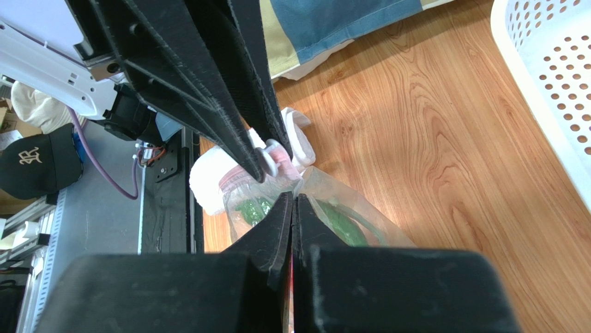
The surface at <113, 125> is how far from the camera? 49.4 cm
Distance, the surface at <184, 305> to the surface at <516, 16>? 35.6 cm
Which one is closer up, the surface at <516, 16> or the surface at <203, 167>? the surface at <516, 16>
Roughly how much farther back than the surface at <250, 251> is the surface at <76, 249>? 59.9 cm
Given 40 cm, is the surface at <67, 248> nearer the camera than that? no
How far is the surface at <184, 305> from me, looking through this camera? 3.0 cm
Roughly how far is the surface at <113, 125> from the surface at <250, 251> in the actual scene? 51.3 cm
distance from the surface at <76, 249> to the surface at <203, 167>? 48.6 cm
